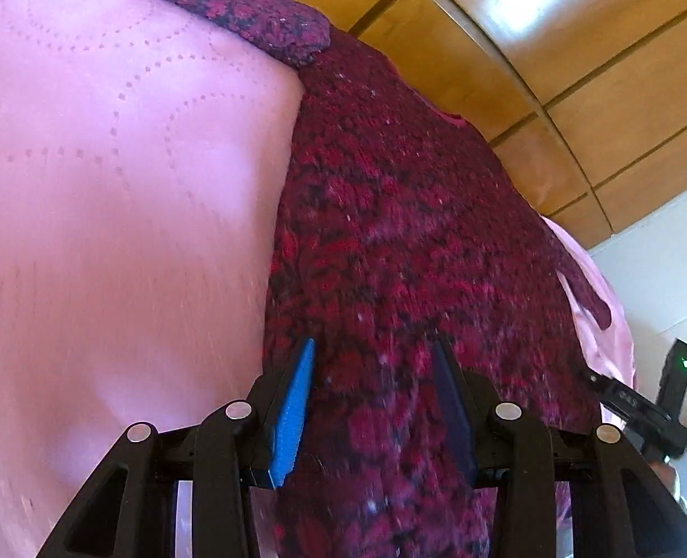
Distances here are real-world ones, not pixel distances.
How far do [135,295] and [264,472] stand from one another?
0.274 feet

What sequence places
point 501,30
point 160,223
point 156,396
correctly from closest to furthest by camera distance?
point 156,396 < point 160,223 < point 501,30

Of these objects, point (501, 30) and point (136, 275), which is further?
point (501, 30)

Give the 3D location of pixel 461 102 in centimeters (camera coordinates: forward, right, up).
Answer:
(58.3, 22.4, 34.3)

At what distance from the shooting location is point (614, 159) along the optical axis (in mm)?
664

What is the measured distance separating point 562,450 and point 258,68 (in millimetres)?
293

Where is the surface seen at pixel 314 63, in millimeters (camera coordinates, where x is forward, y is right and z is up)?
(261, -30, 188)

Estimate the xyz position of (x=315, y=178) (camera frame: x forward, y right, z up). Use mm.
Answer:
(183, -16, 55)

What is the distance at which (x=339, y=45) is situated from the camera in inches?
12.59

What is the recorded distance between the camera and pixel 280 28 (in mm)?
240

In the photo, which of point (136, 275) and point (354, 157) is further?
point (354, 157)

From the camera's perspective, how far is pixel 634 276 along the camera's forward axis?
2.950 ft

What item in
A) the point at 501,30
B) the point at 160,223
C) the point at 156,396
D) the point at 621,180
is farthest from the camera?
the point at 621,180

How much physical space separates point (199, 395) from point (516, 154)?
0.81 meters

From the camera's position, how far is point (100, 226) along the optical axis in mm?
114

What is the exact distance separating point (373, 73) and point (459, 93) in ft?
1.04

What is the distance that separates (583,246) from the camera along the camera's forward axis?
1.02m

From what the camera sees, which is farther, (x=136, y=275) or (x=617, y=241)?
(x=617, y=241)

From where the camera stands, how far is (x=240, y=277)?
0.15 metres

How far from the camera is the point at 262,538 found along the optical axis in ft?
0.30

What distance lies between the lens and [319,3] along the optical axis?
403mm

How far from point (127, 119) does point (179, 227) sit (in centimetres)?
7.1

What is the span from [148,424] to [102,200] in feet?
0.32
